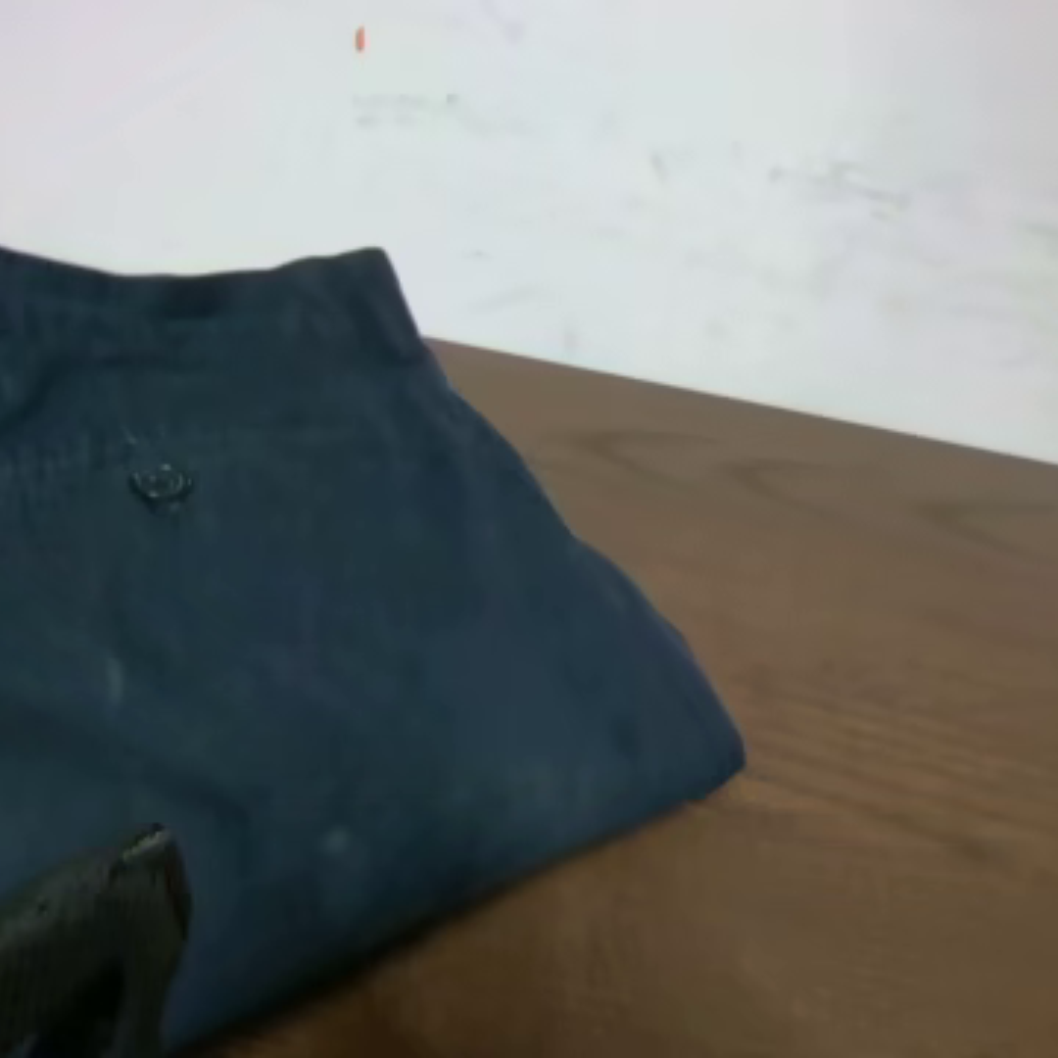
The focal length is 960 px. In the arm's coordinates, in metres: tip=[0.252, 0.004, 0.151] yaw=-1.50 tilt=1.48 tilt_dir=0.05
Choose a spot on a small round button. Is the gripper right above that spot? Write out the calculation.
Small round button: at (160, 483)
Spot straight below the gripper: below the image
Error right in the image ≈ -0.121 m
Error up in the image ≈ 0.170 m
Image right, in the arm's axes = (cos(yaw), sin(yaw)) = (cos(-1.50), sin(-1.50)) = (0.071, -0.997)
Image up, in the arm's axes = (-sin(yaw), cos(yaw)) = (0.997, 0.071)
Move = error right × image right + error up × image up = -0.121 × (0.071, -0.997) + 0.170 × (0.997, 0.071) = (0.161, 0.133) m
Target = tip + move = (0.252, 0.004) + (0.161, 0.133) = (0.413, 0.137) m
Length of the move = √(0.161² + 0.133²) = 0.209 m
Lined up (within 0.02 m)? 0.209 ≥ 0.02, so no
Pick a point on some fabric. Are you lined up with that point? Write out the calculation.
Fabric: at (142, 571)
Spot straight below the gripper: below the image
Error right in the image ≈ -0.113 m
Error up in the image ≈ 0.137 m
Image right, in the arm's axes = (cos(yaw), sin(yaw)) = (cos(-1.50), sin(-1.50)) = (0.071, -0.997)
Image up, in the arm's axes = (-sin(yaw), cos(yaw)) = (0.997, 0.071)
Move = error right × image right + error up × image up = -0.113 × (0.071, -0.997) + 0.137 × (0.997, 0.071) = (0.129, 0.122) m
Target = tip + move = (0.252, 0.004) + (0.129, 0.122) = (0.381, 0.126) m
Length of the move = √(0.129² + 0.122²) = 0.178 m
Lined up (within 0.02 m)? 0.178 ≥ 0.02, so no
